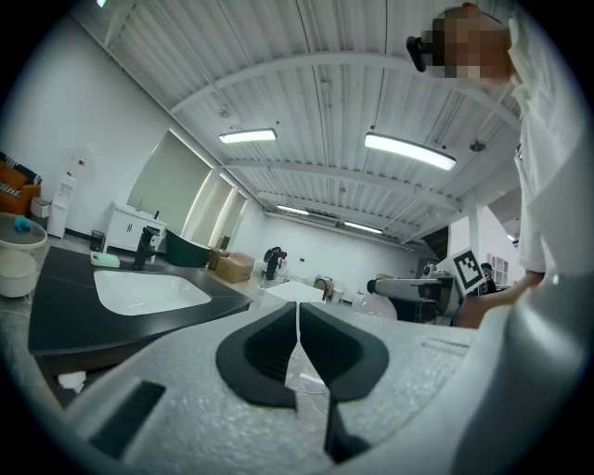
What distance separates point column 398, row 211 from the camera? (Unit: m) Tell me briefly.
Maybe 3.19 m.

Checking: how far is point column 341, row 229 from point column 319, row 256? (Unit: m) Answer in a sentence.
I get 1.27 m.

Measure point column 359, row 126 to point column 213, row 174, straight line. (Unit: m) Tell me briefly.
approx 3.65 m

